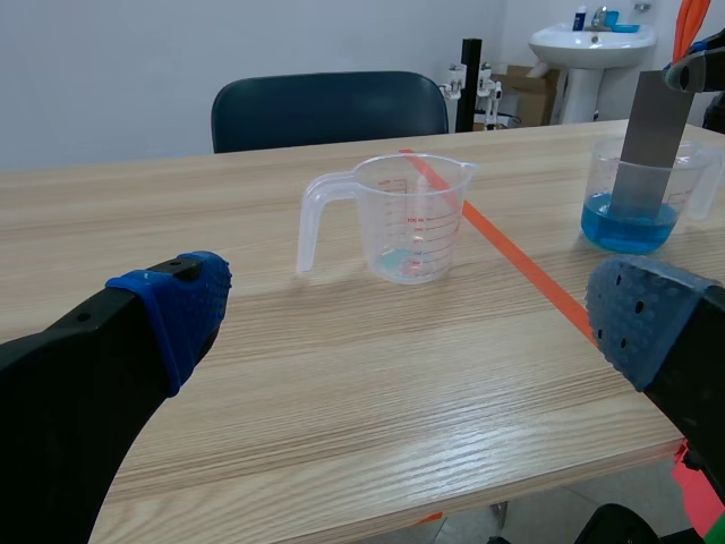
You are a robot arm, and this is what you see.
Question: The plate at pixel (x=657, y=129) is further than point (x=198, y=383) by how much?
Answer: The plate at pixel (x=657, y=129) sits 2.9 inches further back.

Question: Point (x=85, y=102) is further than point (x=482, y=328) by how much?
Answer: Point (x=85, y=102) sits 50.8 inches further back.

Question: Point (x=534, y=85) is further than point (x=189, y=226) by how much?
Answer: Point (x=534, y=85) sits 81.6 inches further back.

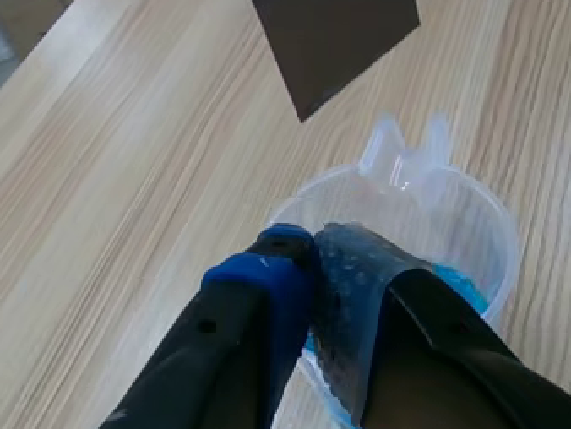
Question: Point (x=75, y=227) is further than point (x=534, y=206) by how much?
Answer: Point (x=75, y=227) sits 3.1 inches further back.

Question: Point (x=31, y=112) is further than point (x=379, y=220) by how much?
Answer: Point (x=31, y=112) sits 10.1 inches further back.

